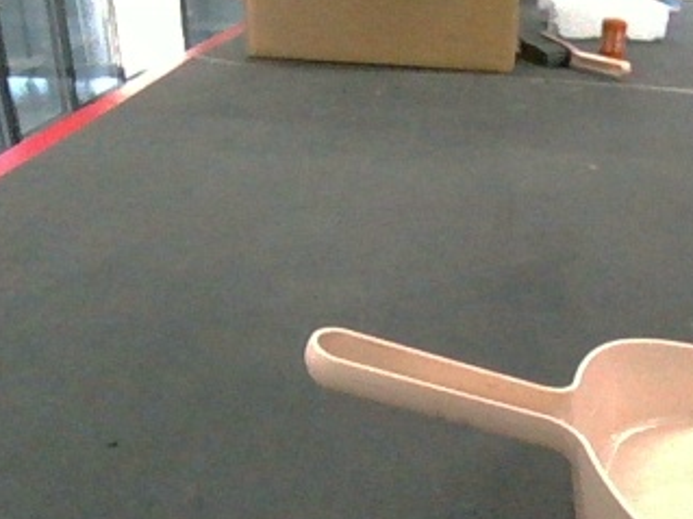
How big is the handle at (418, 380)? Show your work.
Actual span ≈ 11.2 cm
Endpoints: (307, 350), (563, 421)
Apparent span = √((563 − 307)² + (421 − 350)²) = 266 px
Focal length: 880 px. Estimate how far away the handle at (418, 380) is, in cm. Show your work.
Distance = focal length × actual span / apparent span = 880 × 11.2 / 266 = 37.1 cm
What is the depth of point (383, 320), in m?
0.617
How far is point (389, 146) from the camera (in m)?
1.015
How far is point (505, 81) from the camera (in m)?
1.385
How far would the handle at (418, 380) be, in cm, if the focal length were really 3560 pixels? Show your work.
Distance = focal length × actual span / apparent span = 3560 × 11.2 / 266 = 149.9 cm
